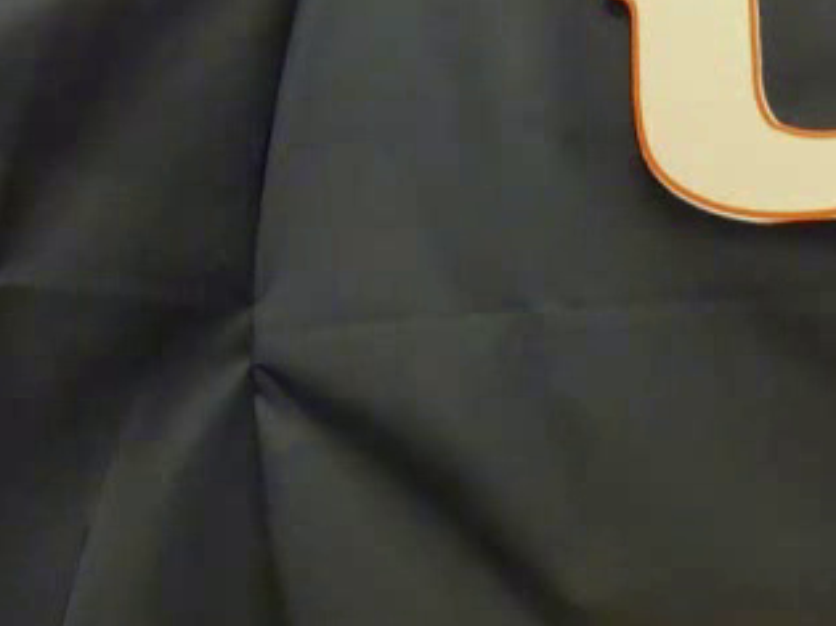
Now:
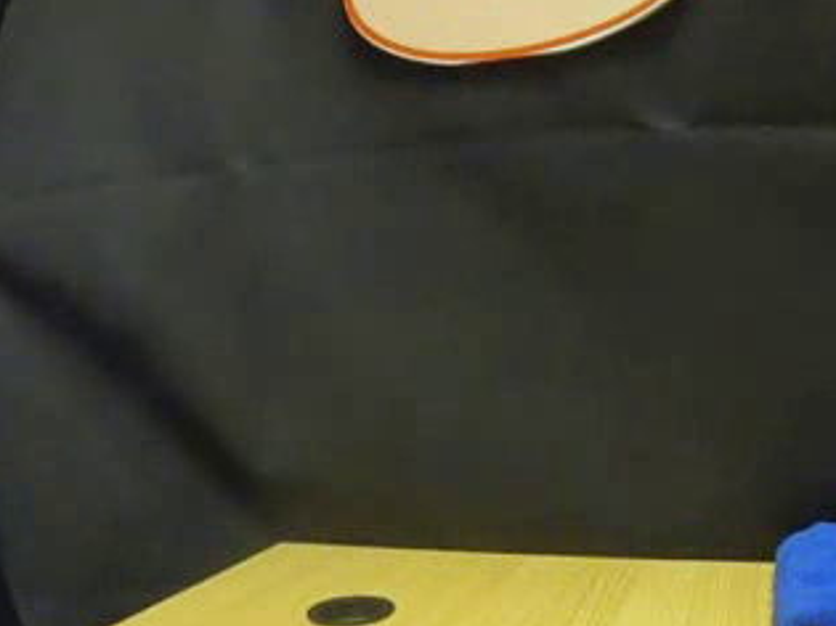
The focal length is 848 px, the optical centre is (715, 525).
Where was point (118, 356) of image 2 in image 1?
[430, 481]
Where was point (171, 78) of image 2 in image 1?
[472, 215]
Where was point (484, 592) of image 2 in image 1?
out of view
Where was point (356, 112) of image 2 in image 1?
[660, 260]
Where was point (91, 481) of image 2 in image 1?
[396, 595]
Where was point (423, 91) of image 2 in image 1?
[725, 243]
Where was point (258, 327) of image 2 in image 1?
[580, 461]
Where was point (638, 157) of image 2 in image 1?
out of view
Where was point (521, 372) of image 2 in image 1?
out of view
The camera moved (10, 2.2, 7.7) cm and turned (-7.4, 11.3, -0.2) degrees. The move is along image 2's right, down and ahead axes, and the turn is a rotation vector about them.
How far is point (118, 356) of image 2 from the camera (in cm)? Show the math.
In image 1: (430, 481)
Lens distortion: too large to triangulate
Depth ≈ 53.2 cm
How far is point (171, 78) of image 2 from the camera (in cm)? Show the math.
In image 1: (472, 215)
Lens distortion: too large to triangulate
Depth ≈ 45.9 cm
